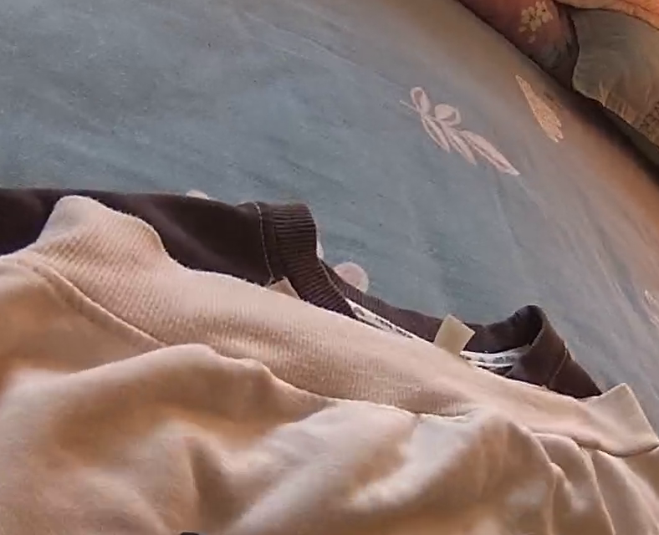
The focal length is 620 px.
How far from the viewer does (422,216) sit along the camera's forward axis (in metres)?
0.371

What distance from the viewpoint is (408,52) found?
0.547 metres

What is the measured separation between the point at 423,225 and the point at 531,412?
13.4cm

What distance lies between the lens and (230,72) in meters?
0.344

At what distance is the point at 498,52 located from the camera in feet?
2.564

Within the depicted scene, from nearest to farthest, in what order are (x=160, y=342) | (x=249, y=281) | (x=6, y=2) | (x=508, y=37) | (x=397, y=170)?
1. (x=160, y=342)
2. (x=249, y=281)
3. (x=6, y=2)
4. (x=397, y=170)
5. (x=508, y=37)

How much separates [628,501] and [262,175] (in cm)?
24.0

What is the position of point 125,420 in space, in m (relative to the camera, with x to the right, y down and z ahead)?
(-0.053, 0.038, 0.152)

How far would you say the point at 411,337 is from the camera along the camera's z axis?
26.6cm

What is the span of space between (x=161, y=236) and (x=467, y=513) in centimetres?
14.6

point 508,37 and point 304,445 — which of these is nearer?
point 304,445

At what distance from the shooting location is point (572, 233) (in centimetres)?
52.0

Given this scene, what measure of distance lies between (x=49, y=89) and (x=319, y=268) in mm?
143

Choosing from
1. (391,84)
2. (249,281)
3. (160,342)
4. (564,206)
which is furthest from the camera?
(564,206)

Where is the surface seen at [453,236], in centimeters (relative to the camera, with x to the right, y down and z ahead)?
(7.5, -2.0, 37.9)

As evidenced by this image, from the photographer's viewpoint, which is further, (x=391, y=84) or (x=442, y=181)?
(x=391, y=84)

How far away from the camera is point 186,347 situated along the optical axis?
0.176 metres

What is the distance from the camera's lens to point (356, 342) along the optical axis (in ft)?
0.760

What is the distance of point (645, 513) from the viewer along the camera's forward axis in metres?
0.268

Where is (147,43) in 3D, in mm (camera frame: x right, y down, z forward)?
(-97, -125, 313)

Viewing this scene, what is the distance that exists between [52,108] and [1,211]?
0.077 metres

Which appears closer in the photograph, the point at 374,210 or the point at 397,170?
the point at 374,210

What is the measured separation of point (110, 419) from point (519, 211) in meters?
0.386
